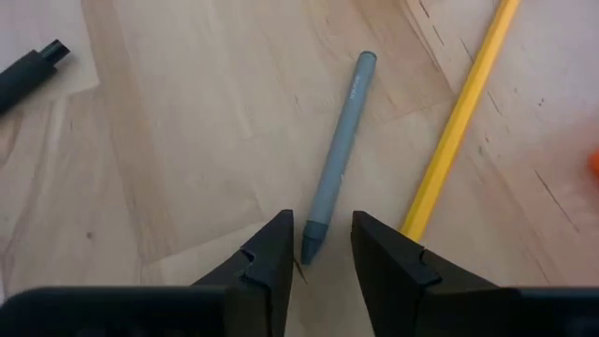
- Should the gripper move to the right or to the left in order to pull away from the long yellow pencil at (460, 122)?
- Left.
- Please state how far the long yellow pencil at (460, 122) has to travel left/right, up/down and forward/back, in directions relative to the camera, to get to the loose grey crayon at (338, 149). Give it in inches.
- Left 1.9 inches, down 0.4 inches, back 0.1 inches.
